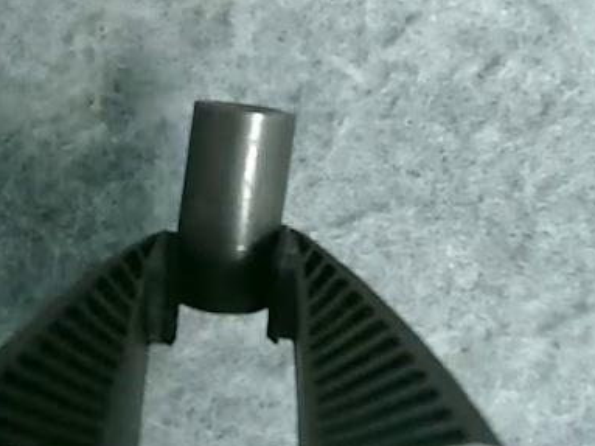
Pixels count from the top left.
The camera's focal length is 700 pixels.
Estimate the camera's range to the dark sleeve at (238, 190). ~121mm
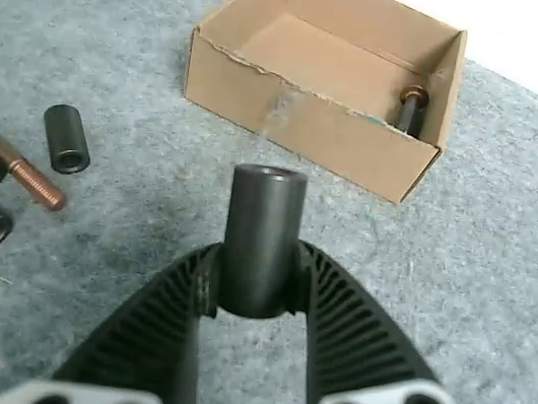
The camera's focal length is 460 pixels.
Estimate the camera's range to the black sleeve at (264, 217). ~108mm
